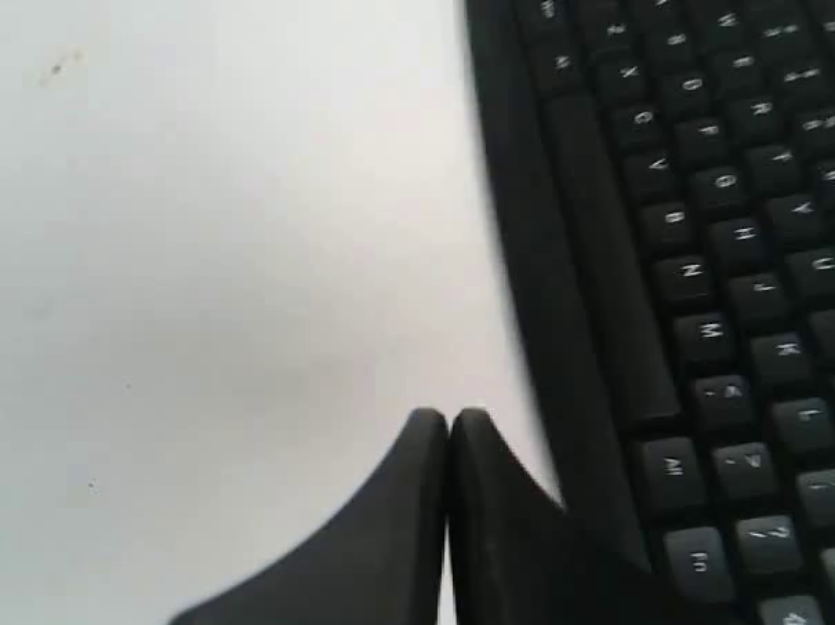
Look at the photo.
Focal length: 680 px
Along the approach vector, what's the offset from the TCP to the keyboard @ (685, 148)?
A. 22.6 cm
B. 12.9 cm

B. 12.9 cm

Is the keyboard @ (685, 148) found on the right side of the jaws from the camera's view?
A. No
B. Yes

B. Yes

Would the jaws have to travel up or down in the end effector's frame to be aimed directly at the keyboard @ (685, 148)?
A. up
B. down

A. up

